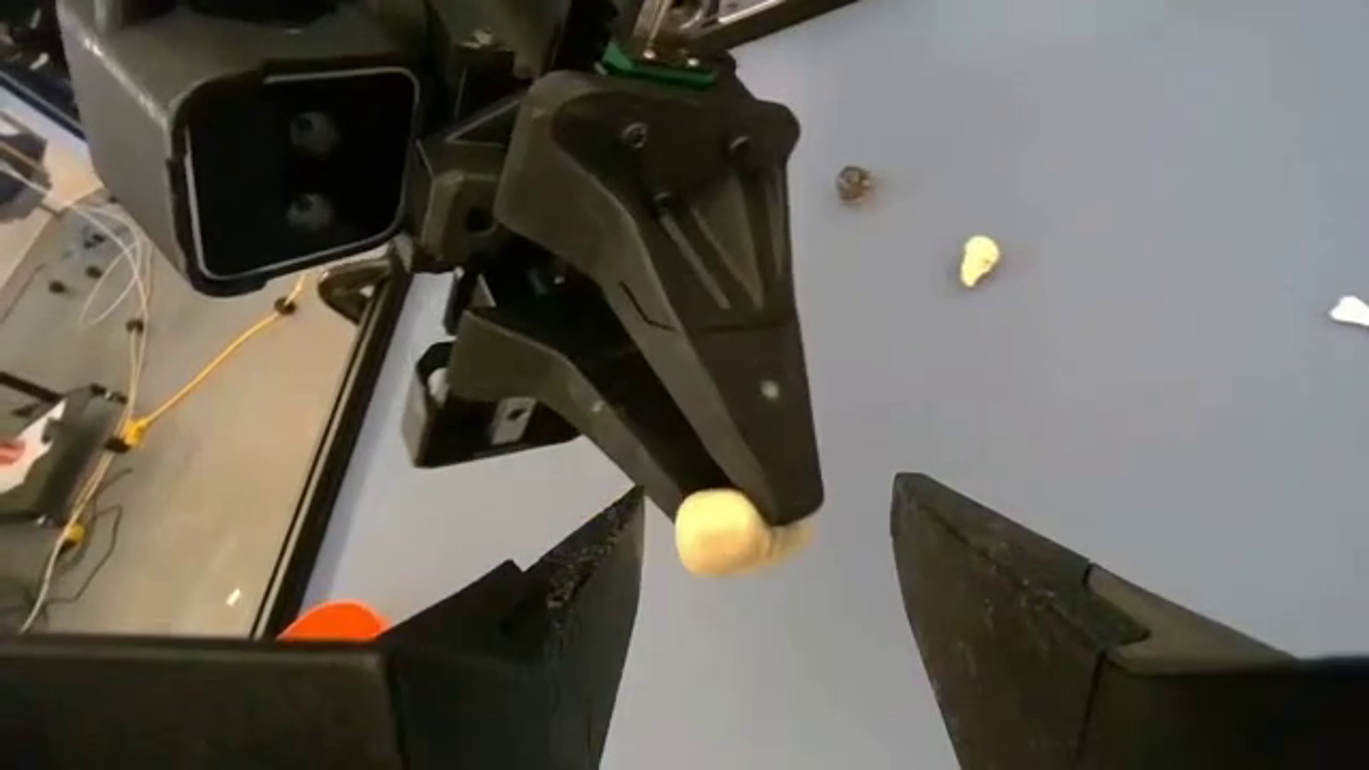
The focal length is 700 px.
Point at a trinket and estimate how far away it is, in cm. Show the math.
Pixel: (728, 531)
Edges: (674, 532), (809, 532)
Size in pixels = 809 - 674 = 135 px
Physical size ≈ 2.5 cm
Distance from the camera = focal length * physical size / size in pixels = 700 * 2.5 / 135 = 13.0 cm
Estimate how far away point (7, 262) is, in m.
3.518
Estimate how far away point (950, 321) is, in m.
0.329
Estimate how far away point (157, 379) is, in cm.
287.2
